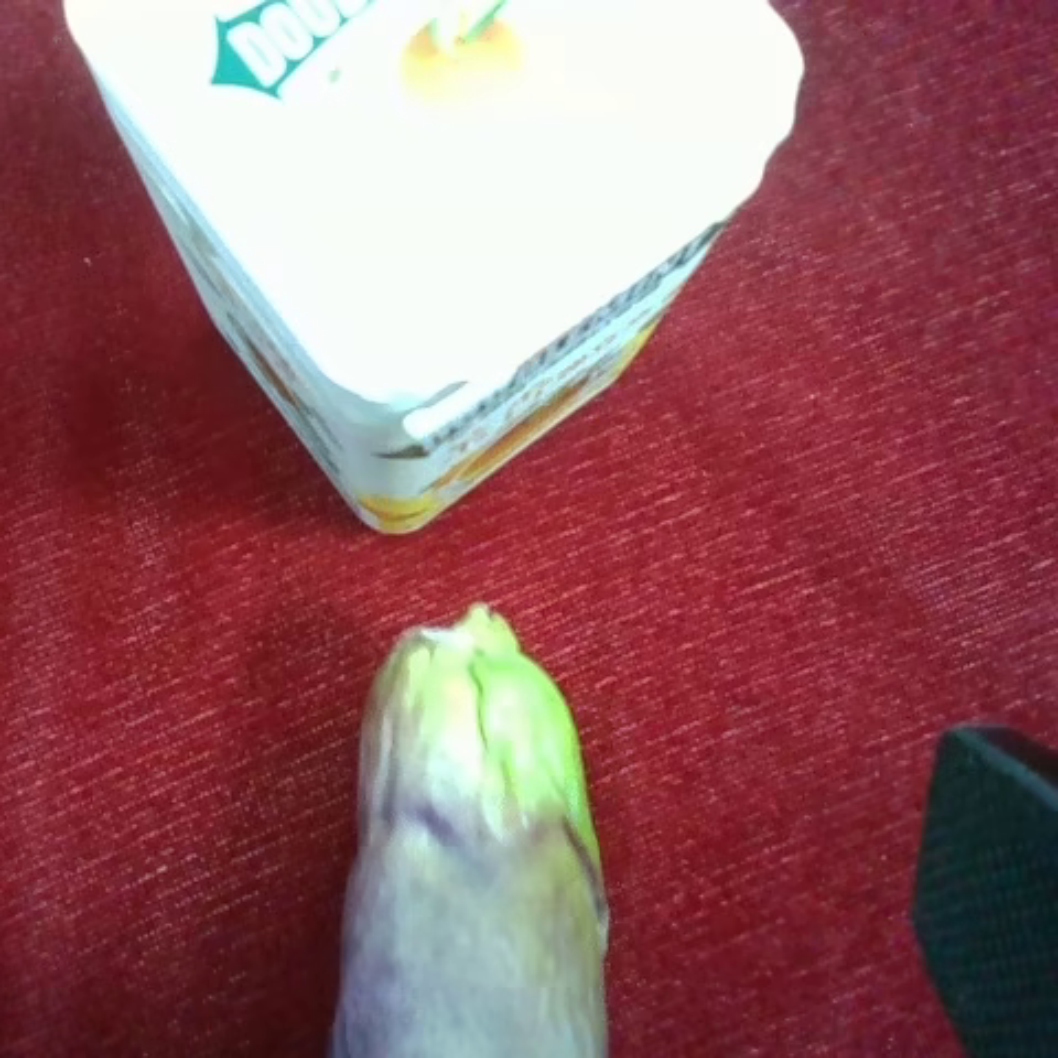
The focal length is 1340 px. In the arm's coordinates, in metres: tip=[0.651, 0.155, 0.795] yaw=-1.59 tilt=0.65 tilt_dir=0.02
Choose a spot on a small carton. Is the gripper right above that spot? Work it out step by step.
Small carton: at (437, 210)
Going straight down, the gripper lands at: (401, 845)
Offset right in the image ≈ 0.005 m
Offset up in the image ≈ 0.045 m
Image right, in the arm's axes = (cos(yaw), sin(yaw)) = (cos(-1.59), sin(-1.59)) = (-0.019, -1.000)
Image up, in the arm's axes = (-sin(yaw), cos(yaw)) = (1.000, -0.019)
Move = offset right × image right + offset up × image up = 0.005 × (-0.019, -1.000) + 0.045 × (1.000, -0.019) = (0.045, -0.006) m
Goal = tip + move = (0.651, 0.155) + (0.045, -0.006) = (0.696, 0.149) m
Length of the move = √(0.045² + (-0.006)²) = 0.045 m
Lined up (within 0.02 m)? 0.045 ≥ 0.02, so no
